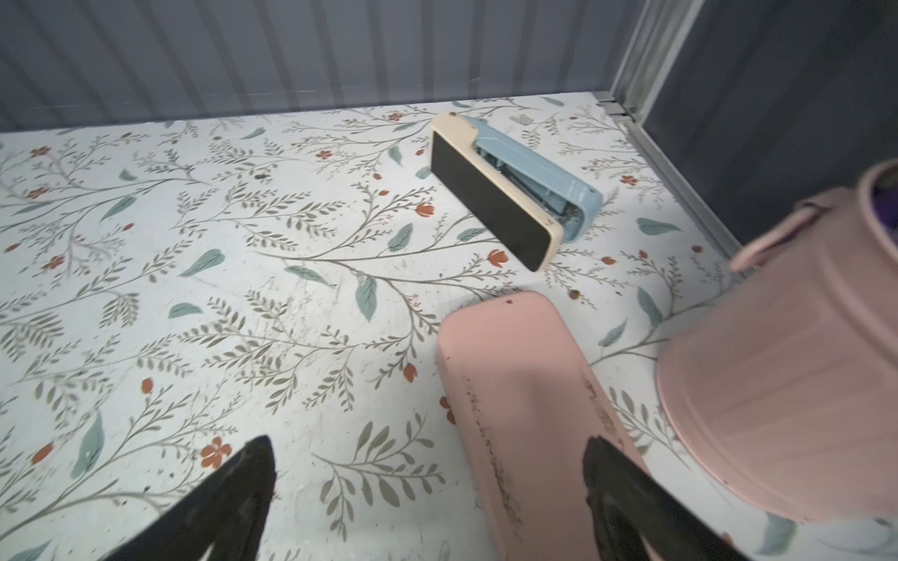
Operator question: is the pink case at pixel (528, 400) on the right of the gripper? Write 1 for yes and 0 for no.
1
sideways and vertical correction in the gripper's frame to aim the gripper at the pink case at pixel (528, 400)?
0.043m right, 0.027m down
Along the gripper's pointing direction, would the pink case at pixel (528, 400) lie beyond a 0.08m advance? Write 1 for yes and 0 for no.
0
